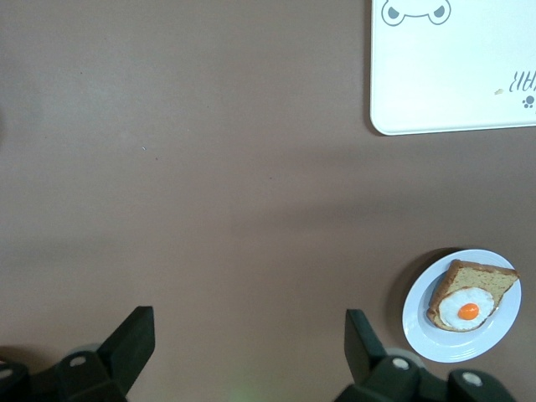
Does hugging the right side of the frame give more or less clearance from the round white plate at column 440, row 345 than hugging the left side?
less
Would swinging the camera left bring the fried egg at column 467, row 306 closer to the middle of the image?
no
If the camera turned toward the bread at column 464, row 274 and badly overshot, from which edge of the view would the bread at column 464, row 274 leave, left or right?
left
